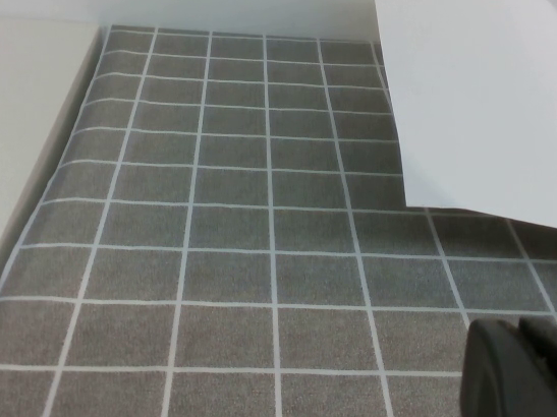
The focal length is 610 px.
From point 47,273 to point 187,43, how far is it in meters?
0.292

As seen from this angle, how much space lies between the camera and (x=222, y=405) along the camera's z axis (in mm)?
269

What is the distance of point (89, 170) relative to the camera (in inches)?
15.48

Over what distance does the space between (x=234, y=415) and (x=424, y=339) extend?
0.102 m

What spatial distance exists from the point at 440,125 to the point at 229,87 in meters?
0.191

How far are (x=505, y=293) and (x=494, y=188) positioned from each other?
0.187ft

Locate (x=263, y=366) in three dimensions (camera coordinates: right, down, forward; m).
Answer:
(-0.007, 0.074, 0.286)

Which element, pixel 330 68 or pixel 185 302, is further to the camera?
pixel 330 68

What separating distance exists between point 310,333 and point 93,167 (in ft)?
0.612

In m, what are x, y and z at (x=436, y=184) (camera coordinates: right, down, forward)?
(0.084, -0.013, 0.330)

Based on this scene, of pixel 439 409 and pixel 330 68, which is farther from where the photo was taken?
pixel 330 68

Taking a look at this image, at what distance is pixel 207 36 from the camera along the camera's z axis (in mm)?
563

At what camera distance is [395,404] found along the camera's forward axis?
0.903 ft

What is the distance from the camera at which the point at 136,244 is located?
0.344 metres

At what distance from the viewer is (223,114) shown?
0.459 m

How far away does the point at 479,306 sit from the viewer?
32.6 centimetres

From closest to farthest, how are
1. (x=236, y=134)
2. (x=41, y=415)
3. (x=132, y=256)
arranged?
(x=41, y=415) → (x=132, y=256) → (x=236, y=134)

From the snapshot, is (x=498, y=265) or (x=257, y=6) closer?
(x=498, y=265)

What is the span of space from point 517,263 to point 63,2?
443 millimetres

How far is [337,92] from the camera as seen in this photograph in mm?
498

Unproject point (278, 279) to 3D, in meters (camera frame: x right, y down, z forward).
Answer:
(0.000, 0.038, 0.330)

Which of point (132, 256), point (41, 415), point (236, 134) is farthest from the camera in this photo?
point (236, 134)

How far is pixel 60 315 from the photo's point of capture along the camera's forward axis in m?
0.301
